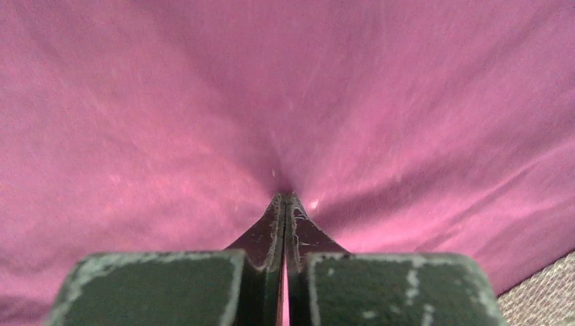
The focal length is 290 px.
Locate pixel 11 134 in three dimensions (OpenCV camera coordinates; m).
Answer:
(-0.105, -0.011, 0.109)

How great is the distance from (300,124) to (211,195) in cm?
5.5

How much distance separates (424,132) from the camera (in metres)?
0.143

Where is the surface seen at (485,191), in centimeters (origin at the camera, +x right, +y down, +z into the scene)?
(11.9, 1.6, 17.4)

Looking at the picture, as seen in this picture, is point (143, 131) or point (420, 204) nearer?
point (143, 131)

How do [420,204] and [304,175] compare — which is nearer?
[304,175]

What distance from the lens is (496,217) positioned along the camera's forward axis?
190 millimetres

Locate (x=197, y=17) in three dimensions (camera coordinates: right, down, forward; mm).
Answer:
(-31, -51, 100)

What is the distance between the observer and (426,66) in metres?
0.124

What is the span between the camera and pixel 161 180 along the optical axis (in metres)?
0.132

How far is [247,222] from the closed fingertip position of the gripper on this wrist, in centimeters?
2.5

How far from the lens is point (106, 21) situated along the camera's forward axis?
0.315ft

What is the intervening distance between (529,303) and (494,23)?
25.9 cm

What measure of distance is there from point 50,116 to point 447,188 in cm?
19.3

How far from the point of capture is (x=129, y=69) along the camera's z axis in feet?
0.344

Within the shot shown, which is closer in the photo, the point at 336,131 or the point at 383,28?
the point at 383,28

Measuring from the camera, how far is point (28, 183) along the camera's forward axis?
0.398 ft

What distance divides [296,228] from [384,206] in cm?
8.6

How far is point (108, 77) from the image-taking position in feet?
0.345

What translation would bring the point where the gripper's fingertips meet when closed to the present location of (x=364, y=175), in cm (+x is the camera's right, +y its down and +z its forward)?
(4.1, -1.2, 0.1)

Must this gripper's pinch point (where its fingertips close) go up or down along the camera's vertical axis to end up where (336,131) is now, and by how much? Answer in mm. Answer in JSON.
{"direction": "up", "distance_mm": 33}

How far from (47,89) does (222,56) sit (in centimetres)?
6.4

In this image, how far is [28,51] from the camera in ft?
0.317

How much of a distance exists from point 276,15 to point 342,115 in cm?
5.0

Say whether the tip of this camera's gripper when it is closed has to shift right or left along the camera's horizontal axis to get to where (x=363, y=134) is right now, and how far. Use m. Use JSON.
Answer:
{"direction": "right", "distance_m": 0.037}
